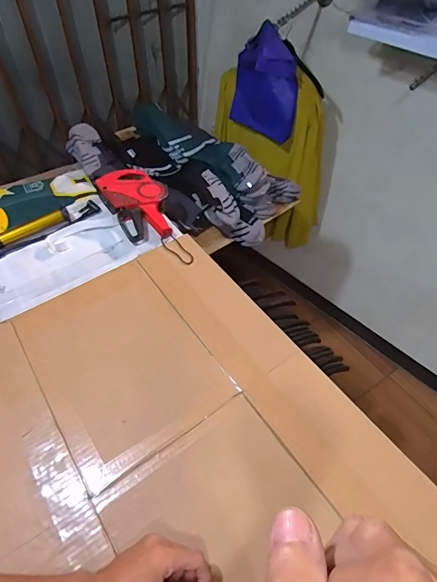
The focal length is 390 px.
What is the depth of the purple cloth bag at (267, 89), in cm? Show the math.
Edge pixels: (273, 24), (257, 133)
Actual size ~ 38.3 cm
Size in pixels = sqrt((273 - 257)**2 + (133 - 24)**2) = 110 px
Depth = focal length * actual size / size in pixels = 390 * 38.3 / 110 = 135.8 cm
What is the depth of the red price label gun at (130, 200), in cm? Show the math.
Edge pixels: (121, 169), (166, 238)
Actual size ~ 18.6 cm
Size in pixels = sqrt((166 - 121)**2 + (238 - 169)**2) = 82 px
Depth = focal length * actual size / size in pixels = 390 * 18.6 / 82 = 88.5 cm
